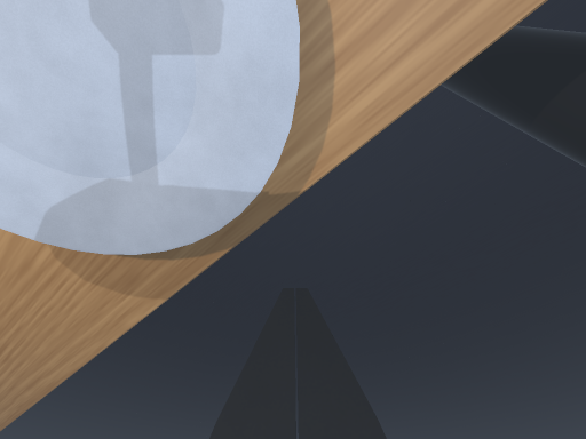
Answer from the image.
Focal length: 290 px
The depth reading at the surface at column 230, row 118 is one hundred sixty-four millimetres.
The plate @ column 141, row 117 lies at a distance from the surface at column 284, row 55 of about ninety-three millimetres.
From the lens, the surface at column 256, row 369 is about eighty millimetres away.
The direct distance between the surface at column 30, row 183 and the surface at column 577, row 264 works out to one thousand seven hundred seventy millimetres.
